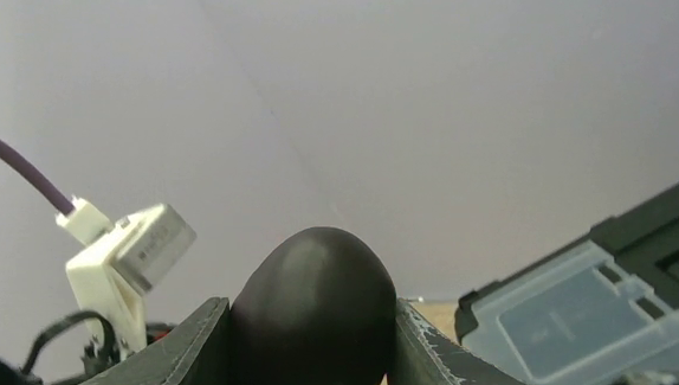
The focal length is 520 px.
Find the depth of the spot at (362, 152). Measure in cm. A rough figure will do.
Relative to the camera, the spot at (362, 152) sits at a depth of 77 centimetres.
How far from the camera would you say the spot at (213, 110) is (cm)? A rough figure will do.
The z-distance from the camera to the spot at (213, 110) is 77 centimetres.
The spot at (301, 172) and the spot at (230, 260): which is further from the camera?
In terms of distance to the camera, between the spot at (301, 172) and the spot at (230, 260) the larger belongs to the spot at (301, 172).
